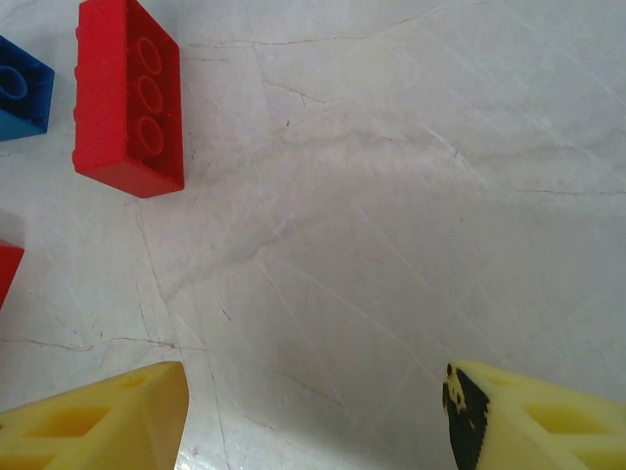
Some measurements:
<question>The gripper is over the red brick at pixel [128, 96] and must go to the blue brick at pixel [20, 88]. Which way across the image should it move, left or right?</question>
<answer>left</answer>
<question>With pixel x increasing to the right, is the image centre's x minus the red brick at pixel [128, 96]'s x-coordinate negative or positive?</question>
<answer>positive</answer>
<question>If this photo were flipped left-to-right, on which side would the blue brick at pixel [20, 88] appear, left or right?</question>
<answer>right</answer>
